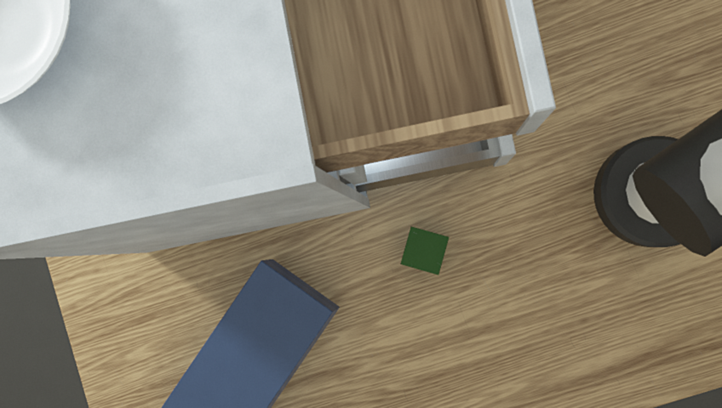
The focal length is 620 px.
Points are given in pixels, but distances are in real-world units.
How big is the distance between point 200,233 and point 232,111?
21.5 cm

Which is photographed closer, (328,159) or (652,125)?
(328,159)

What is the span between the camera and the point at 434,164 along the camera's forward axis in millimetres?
552

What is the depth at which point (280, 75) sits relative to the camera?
353 millimetres

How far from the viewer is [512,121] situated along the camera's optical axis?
0.38 meters

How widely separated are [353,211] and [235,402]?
219 mm

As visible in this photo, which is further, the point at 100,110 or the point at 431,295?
the point at 431,295

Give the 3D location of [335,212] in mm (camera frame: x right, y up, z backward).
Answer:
(-24, -8, -600)

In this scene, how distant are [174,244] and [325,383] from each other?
0.21 meters

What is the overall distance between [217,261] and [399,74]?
0.32 m

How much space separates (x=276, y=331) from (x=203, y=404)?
0.10m

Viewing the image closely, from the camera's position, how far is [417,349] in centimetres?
62.0

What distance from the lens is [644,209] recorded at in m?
0.54

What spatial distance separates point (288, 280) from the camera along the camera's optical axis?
1.954 feet

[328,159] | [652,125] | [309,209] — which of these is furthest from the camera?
[652,125]

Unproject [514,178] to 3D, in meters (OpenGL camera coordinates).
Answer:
(0.153, 0.026, -0.618)

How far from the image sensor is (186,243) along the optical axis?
63.5cm

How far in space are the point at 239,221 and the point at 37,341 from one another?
3.458ft

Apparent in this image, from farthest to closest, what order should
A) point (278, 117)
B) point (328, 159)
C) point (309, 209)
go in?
1. point (309, 209)
2. point (328, 159)
3. point (278, 117)

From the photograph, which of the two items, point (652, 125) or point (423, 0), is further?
point (652, 125)

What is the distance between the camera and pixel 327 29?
0.45 m

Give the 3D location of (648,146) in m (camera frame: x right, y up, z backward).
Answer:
(0.264, 0.053, -0.571)

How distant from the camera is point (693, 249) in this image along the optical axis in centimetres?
45.8
